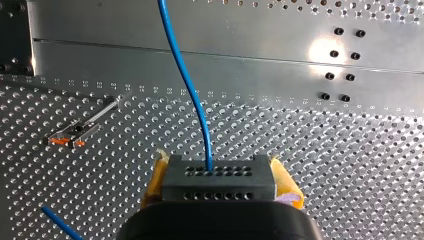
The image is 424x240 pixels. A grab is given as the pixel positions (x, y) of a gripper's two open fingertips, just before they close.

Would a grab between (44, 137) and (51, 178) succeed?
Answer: No

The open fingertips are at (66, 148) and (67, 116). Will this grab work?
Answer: Yes

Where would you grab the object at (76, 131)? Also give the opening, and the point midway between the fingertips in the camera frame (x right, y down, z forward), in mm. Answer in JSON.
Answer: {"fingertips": [[71, 111], [74, 154]], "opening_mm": 48, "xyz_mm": [-146, 5, 314]}

